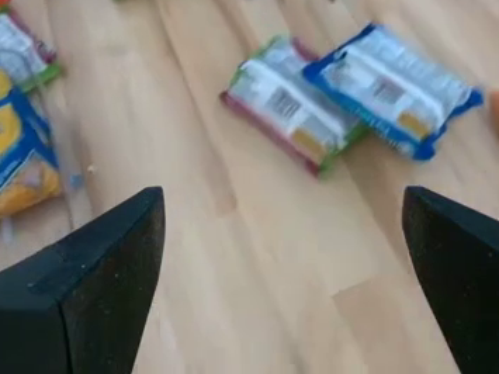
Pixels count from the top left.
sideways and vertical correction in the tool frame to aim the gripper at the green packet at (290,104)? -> Right 3.2 centimeters, down 8.3 centimeters
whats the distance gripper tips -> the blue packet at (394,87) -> About 34.9 centimeters
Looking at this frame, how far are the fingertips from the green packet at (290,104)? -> About 34.3 centimeters
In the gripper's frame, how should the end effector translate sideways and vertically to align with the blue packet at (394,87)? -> Right 12.9 centimeters, down 6.2 centimeters
